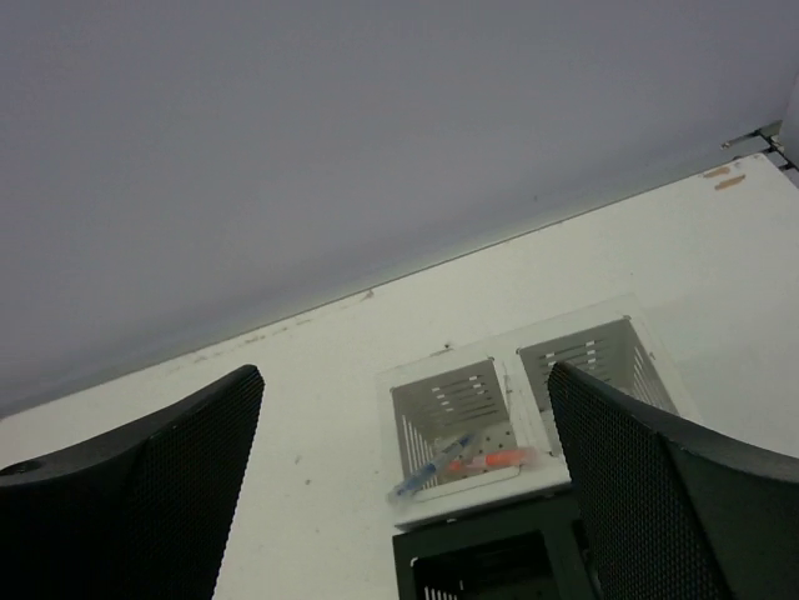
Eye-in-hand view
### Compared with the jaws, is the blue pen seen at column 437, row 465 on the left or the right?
That's right.

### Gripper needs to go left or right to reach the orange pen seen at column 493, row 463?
The orange pen seen at column 493, row 463? right.

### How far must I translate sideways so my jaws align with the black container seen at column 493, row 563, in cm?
Around 5.3 centimeters right.

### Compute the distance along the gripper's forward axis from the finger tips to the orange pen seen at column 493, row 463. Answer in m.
0.036 meters more.

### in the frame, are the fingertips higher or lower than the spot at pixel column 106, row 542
The fingertips are higher in the frame.

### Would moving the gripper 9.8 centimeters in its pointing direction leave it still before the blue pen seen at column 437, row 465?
No.

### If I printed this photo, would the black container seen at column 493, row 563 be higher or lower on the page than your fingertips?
The black container seen at column 493, row 563 is lower in the photo.

